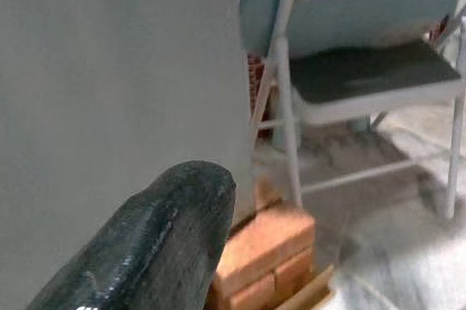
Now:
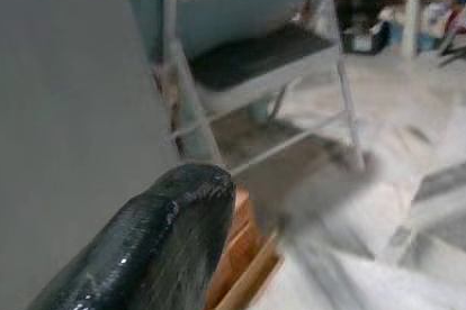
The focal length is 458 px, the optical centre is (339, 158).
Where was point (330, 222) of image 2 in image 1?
[396, 269]
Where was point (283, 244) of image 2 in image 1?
[338, 277]
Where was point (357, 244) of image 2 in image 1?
[418, 305]
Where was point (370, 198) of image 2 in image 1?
[449, 254]
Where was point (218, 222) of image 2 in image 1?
on the gripper
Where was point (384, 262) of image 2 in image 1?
out of view
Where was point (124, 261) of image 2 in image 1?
on the gripper
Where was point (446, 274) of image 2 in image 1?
out of view
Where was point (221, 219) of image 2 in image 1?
on the gripper
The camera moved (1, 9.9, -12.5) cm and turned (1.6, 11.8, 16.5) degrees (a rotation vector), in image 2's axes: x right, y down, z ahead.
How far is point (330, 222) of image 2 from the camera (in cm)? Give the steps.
Same point in image 1: (396, 269)
Lens distortion: small
With the camera's turn undone = (396, 269) rotated by (-1.6, -11.8, -16.5) degrees = (334, 274)
Shift in y = 274 - 222 = 52 px
Pixels from centre = 274 - 158 = 116 px
Depth = (focal length · move down - pixels from centre · move ahead) / shift = (458 · 9.9 - 116 · (-12.5)) / 52 = (4534.2 - (-1450)) / 52 = 5984.2 / 52 = 115.1 cm
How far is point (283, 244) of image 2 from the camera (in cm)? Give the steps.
Same point in image 1: (338, 277)
Lens distortion: small
With the camera's turn undone = (338, 277) rotated by (-1.6, -11.8, -16.5) degrees = (280, 301)
Shift in y = 301 - 244 = 57 px
Pixels from centre = 301 - 158 = 143 px
Depth = (focal length · move down - pixels from centre · move ahead) / shift = (458 · 9.9 - 143 · (-12.5)) / 57 = (4534.2 - (-1787.5)) / 57 = 6321.7 / 57 = 110.9 cm
